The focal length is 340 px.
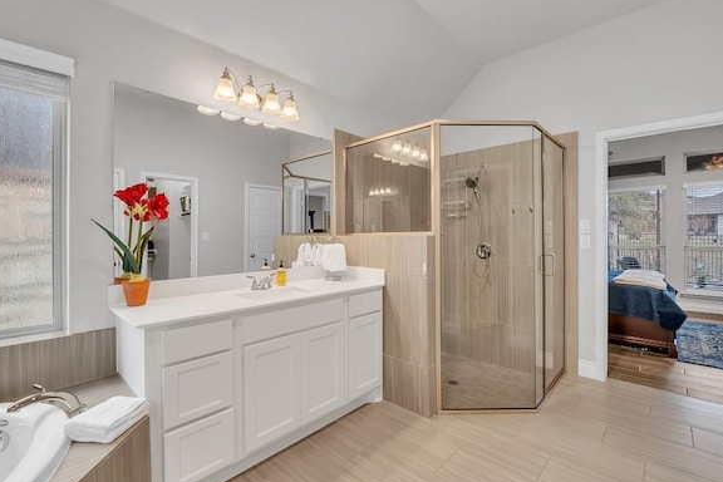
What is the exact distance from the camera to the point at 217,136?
2.25m

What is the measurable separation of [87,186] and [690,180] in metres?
7.26

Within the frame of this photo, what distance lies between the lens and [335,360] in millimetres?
2206

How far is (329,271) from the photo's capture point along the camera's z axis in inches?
109

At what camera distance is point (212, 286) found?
2187 mm

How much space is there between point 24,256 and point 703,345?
591 cm

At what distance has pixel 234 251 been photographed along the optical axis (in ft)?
7.57

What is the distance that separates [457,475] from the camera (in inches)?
71.7

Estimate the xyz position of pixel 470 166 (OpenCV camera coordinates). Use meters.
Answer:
(0.98, -0.68, 3.17)

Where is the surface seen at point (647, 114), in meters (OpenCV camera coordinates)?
(2.29, -1.02, 2.86)

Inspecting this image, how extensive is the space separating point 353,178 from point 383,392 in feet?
5.83

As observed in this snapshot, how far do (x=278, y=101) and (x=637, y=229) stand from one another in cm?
613

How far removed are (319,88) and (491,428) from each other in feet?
9.38

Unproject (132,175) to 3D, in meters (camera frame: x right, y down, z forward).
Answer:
(-1.27, -0.37, 1.87)

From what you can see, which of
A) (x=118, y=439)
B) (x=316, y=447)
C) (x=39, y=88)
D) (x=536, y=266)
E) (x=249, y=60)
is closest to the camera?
(x=118, y=439)

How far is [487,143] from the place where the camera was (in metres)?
3.23

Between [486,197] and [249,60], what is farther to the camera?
[486,197]

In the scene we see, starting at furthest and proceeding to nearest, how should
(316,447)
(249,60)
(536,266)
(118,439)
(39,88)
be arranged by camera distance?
(536,266) → (249,60) → (316,447) → (39,88) → (118,439)

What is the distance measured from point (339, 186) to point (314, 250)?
0.63 meters

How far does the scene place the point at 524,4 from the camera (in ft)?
9.25

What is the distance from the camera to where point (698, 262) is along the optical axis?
5.33m

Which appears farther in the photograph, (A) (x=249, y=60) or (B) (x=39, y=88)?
(A) (x=249, y=60)

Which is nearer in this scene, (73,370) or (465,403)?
(73,370)
